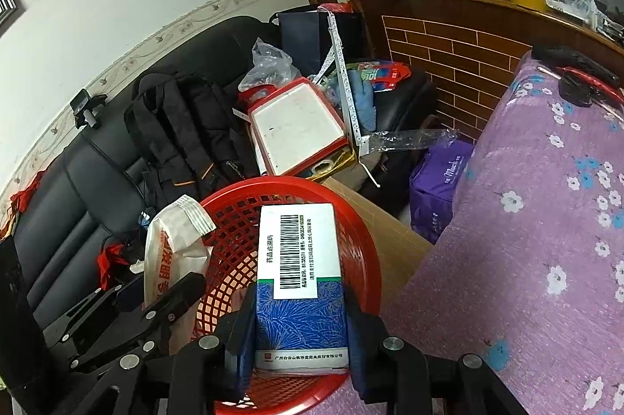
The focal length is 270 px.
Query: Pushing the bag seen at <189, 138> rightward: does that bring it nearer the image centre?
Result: Yes.
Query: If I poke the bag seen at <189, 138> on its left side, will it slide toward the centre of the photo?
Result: Yes.
